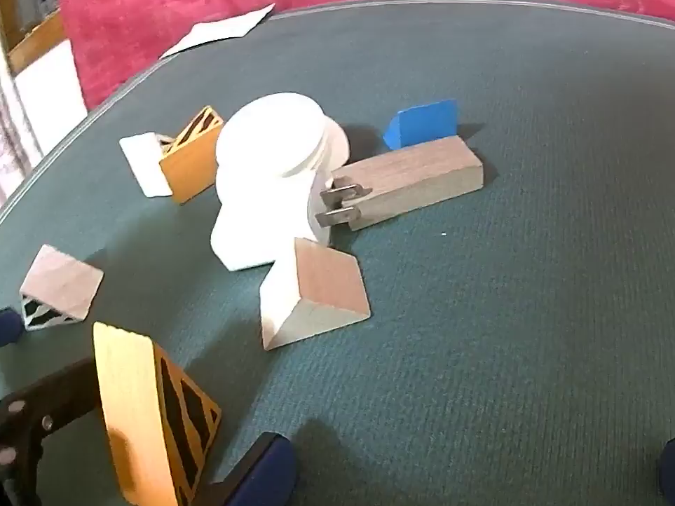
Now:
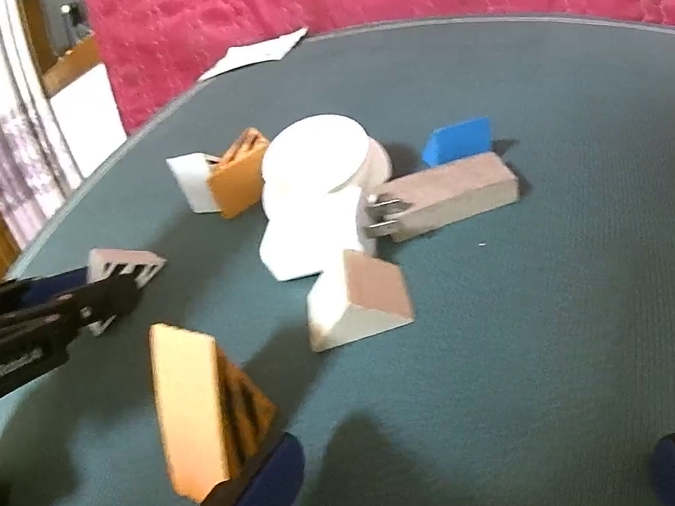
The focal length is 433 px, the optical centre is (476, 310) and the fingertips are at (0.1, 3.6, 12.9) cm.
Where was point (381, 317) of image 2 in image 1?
[335, 312]
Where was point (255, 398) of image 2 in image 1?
[202, 401]
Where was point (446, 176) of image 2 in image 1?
[408, 161]
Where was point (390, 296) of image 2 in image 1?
[345, 290]
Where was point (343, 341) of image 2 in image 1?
[295, 338]
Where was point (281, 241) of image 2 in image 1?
[232, 228]
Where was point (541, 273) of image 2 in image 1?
[508, 265]
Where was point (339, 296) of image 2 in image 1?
[290, 289]
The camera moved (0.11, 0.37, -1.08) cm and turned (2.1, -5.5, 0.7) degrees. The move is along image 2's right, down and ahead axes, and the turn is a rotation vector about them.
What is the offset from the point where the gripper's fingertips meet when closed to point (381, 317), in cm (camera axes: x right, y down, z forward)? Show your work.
Same point in image 1: (335, 312)
Lens distortion: small
Corrected for the turn = (335, 312) rotated by (-2.1, 5.5, -0.7) degrees = (380, 329)
Parallax in y = 329 − 317 = 12 px
Pixels from centre = 329 − 310 = 19 px
Depth = (focal length × move down − pixels from centre × move ahead) / parallax = (433 × 0.37 − 19 × (-1.08)) / 12 = (160.21 − (-20.52)) / 12 = 180.73 / 12 = 15.1 cm
Right of the camera = (x − centre x) × depth / focal length = (381 − 476) × 15.1 / 433 = -3.3 cm
Down from the camera = (y − centre y) × depth / focal length = (317 − 310) × 15.1 / 433 = 0.2 cm
Offset = (right, down, depth) − fingertips = (-3.3, 0.2, 15.1) − (0.1, 3.6, 12.9) = (-3.4, -3.4, 2.2) cm
If I closed now, would that point be between the fingertips? no
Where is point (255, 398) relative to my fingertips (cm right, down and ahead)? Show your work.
Same point in image 1: (202, 401)
Lens distortion: too large to triangulate
Depth by eye ≈ 12.6 cm
Right of the camera ≈ -7.2 cm
Down from the camera ≈ 2.9 cm
Offset = (right, down, depth) − fingertips = (-7.2, 2.9, 12.6) − (0.1, 3.6, 12.9) = (-7.3, -0.7, -0.3) cm
If I closed now, would that point be between the fingertips? no
